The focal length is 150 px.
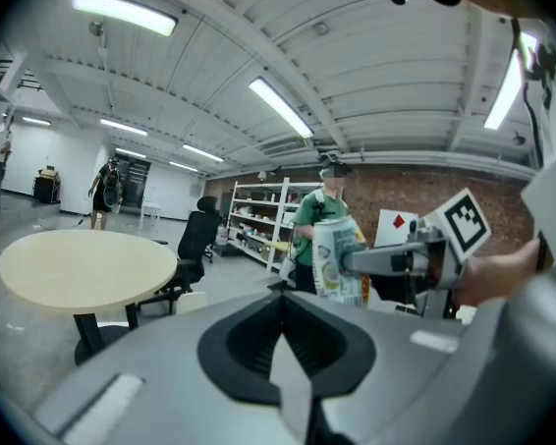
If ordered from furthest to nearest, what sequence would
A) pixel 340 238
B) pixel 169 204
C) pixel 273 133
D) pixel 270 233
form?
pixel 169 204
pixel 270 233
pixel 273 133
pixel 340 238

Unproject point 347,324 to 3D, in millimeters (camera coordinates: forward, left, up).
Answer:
(63, -35, -52)

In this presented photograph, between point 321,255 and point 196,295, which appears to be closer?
point 321,255

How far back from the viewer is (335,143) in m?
2.671

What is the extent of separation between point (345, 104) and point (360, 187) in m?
1.477

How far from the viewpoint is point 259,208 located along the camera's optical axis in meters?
4.143

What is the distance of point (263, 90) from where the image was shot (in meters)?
1.286

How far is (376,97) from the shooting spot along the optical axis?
1.322 m

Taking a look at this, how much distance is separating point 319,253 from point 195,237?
1.420 m

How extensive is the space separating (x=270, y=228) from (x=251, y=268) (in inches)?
50.87

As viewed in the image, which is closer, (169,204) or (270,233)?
(270,233)

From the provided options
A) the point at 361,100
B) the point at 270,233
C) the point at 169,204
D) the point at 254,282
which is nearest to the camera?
the point at 361,100

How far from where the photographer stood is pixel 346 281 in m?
0.177

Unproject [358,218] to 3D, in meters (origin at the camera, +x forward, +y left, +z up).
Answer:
(2.527, -1.472, 0.067)

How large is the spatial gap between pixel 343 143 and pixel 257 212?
2.773 meters

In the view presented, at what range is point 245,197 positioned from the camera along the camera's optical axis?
4.209 meters

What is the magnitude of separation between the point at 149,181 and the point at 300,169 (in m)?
5.378

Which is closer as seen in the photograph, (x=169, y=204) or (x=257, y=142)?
(x=257, y=142)

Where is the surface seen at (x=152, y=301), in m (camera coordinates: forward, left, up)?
(1.035, 1.158, -0.743)

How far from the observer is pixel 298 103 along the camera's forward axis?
1.828 metres

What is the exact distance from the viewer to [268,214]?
3.914 m

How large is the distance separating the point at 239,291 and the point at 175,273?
3.424ft

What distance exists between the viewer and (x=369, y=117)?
1.641 meters
